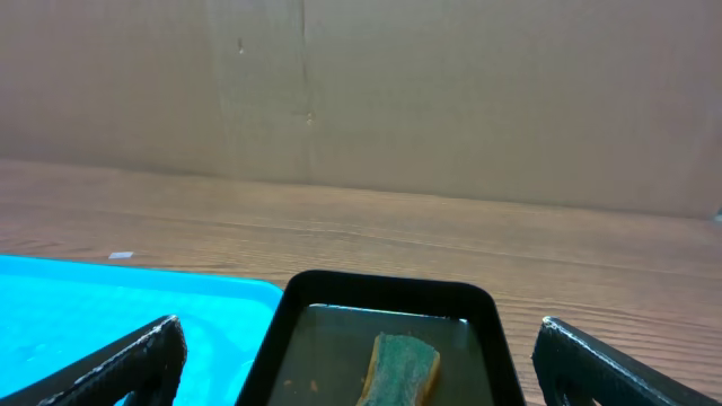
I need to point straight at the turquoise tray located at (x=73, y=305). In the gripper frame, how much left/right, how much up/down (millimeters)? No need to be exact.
left by 285, down by 173

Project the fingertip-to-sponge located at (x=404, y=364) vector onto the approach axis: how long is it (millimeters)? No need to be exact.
119

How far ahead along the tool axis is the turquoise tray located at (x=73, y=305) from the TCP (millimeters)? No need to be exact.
213

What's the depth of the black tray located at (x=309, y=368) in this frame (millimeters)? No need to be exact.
302

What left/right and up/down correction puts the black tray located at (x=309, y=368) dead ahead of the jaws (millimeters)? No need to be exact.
left by 41, down by 180

